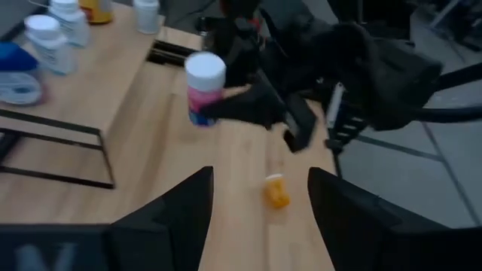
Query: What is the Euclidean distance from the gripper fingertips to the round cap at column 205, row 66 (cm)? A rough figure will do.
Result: about 16 centimeters
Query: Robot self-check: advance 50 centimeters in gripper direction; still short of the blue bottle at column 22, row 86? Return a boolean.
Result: false
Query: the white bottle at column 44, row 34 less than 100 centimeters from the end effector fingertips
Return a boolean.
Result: true
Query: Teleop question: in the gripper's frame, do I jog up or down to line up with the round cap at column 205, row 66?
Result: up
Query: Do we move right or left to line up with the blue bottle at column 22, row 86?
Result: left
